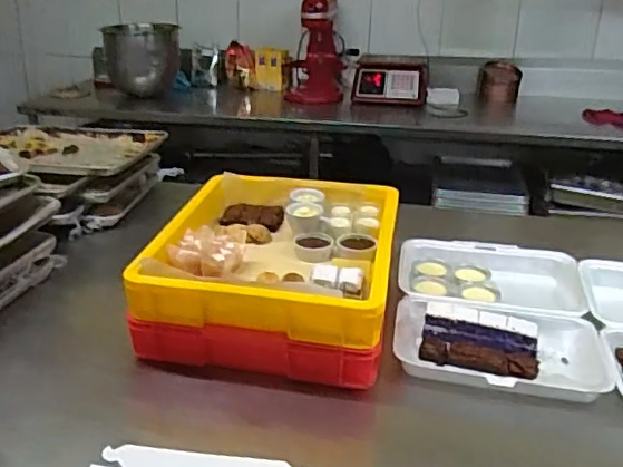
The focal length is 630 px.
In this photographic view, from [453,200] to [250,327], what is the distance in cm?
162.0

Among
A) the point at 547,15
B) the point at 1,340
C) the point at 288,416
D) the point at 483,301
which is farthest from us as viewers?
the point at 547,15

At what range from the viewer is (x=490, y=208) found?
2345 millimetres

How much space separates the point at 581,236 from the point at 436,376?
1.61 m

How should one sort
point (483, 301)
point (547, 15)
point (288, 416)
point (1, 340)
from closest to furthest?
1. point (288, 416)
2. point (1, 340)
3. point (483, 301)
4. point (547, 15)

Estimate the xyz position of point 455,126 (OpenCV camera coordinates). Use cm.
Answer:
(58.9, -44.5, 268.3)

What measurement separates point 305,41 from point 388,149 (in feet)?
2.07

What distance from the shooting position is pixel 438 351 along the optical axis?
94.1 cm

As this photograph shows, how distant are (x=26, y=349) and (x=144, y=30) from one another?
6.540 ft

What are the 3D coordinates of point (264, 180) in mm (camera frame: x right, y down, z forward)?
(-92, -105, 1229)

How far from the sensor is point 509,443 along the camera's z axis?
80.0 centimetres

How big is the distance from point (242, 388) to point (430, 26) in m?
2.33

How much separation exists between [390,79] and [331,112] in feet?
1.04

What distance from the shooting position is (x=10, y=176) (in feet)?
3.45

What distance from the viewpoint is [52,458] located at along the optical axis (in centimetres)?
72.4

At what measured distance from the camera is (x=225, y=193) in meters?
1.23

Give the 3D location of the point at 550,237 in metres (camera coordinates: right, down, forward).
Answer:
(0.831, 0.014, 2.323)

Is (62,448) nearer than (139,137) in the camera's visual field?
Yes

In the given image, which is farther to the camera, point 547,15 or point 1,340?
point 547,15

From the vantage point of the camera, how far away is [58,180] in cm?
130.1

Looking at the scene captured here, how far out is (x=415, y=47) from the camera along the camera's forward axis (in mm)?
2836

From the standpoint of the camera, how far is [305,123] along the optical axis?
9.331 ft
